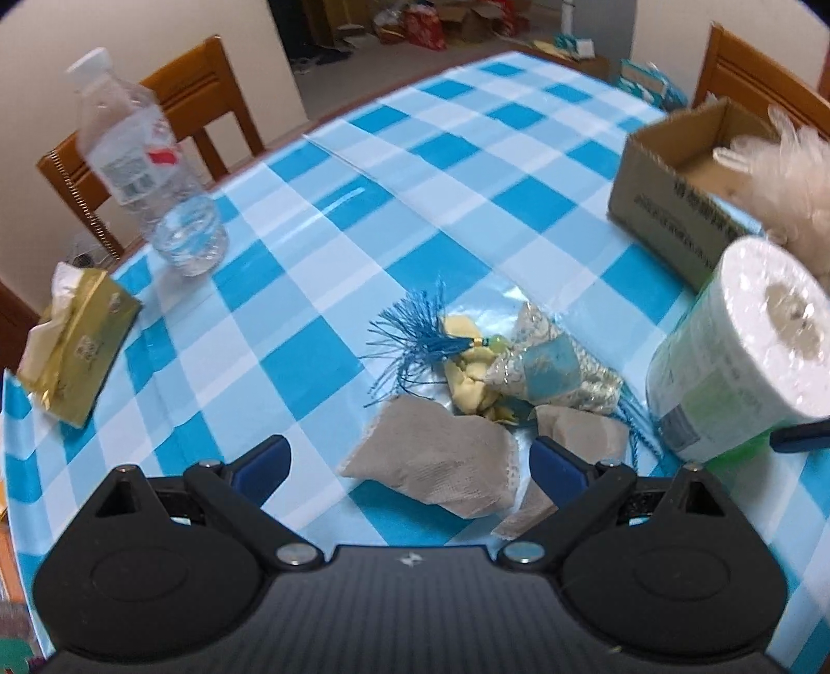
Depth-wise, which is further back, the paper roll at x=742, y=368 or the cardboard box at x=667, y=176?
the cardboard box
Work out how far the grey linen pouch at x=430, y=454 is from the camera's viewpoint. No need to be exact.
178 millimetres
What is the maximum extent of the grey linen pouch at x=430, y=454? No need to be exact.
81 millimetres
